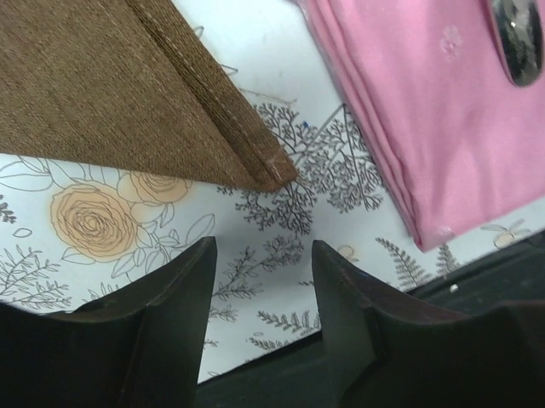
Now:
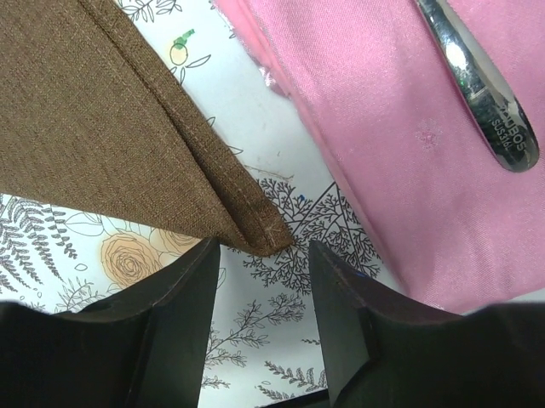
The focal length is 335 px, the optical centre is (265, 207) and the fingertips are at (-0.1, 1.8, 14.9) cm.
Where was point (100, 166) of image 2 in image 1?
[46, 93]
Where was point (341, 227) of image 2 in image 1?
[347, 156]
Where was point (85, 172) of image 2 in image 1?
[25, 103]
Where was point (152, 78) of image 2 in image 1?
out of view
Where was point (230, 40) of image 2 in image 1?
out of view
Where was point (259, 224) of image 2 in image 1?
[257, 158]
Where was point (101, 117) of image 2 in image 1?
[43, 25]
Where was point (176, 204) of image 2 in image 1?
[158, 138]
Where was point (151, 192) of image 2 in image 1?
[123, 125]
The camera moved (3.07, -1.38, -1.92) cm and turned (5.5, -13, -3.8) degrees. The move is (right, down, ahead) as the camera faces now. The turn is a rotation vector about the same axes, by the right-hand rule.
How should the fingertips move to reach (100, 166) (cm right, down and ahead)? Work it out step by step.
Match in image 1: (46, 93)
Lens distortion: small
With the camera's turn undone = (46, 93) rotated by (-5.5, 13, 3.8) degrees = (152, 128)
Disparity in x = 152 - 100 = 52 px
Pixels from centre = 152 - 265 = -113 px
Depth = (focal length × move right - pixels from centre × move ahead) / disparity = (335 × 3.07 - (-113) × (-1.92)) / 52 = (1028.45 - 216.96) / 52 = 811.49 / 52 = 15.6 cm
Right of the camera = (x - centre x) × depth / focal length = (100 - 265) × 15.6 / 335 = -7.7 cm
Down from the camera = (y - centre y) × depth / focal length = (166 - 207) × 15.6 / 335 = -1.9 cm
Offset = (right, down, depth) - fingertips = (-7.7, -1.9, 15.6) - (-0.1, 1.8, 14.9) = (-7.6, -3.7, 0.7) cm
Between the fingers? no
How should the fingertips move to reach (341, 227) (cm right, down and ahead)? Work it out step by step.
Match in image 1: (347, 156)
Lens distortion: small
With the camera's turn undone = (347, 156) rotated by (-5.5, 13, 3.8) degrees = (435, 194)
Disparity in x = 435 - 341 = 94 px
Pixels from centre = 435 - 265 = 170 px
Depth = (focal length × move right - pixels from centre × move ahead) / disparity = (335 × 3.07 - 170 × (-1.92)) / 94 = (1028.45 - (-326.4)) / 94 = 1354.85 / 94 = 14.4 cm
Right of the camera = (x - centre x) × depth / focal length = (341 - 265) × 14.4 / 335 = 3.3 cm
Down from the camera = (y - centre y) × depth / focal length = (227 - 207) × 14.4 / 335 = 0.9 cm
Offset = (right, down, depth) - fingertips = (3.3, 0.9, 14.4) - (-0.1, 1.8, 14.9) = (3.4, -0.9, -0.5) cm
Between the fingers? maybe
